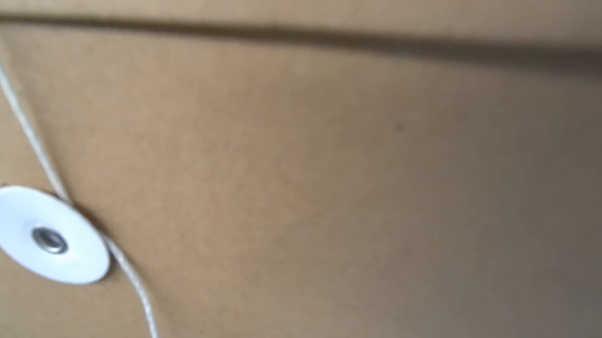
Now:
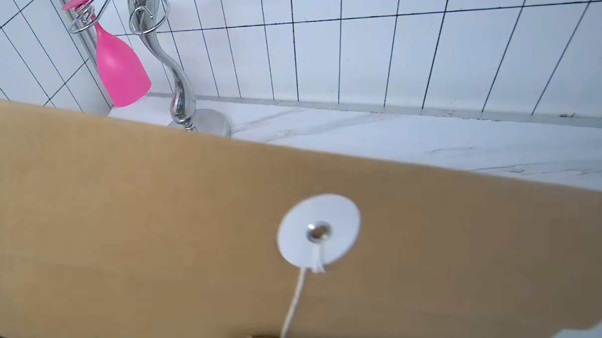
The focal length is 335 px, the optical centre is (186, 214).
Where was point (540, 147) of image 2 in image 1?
out of view
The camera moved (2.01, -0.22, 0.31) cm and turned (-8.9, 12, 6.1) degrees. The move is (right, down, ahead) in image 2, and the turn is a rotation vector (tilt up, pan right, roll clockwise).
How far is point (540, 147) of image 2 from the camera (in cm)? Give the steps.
In image 1: out of view, so can't triangulate
Depth by eye ≈ 45.2 cm
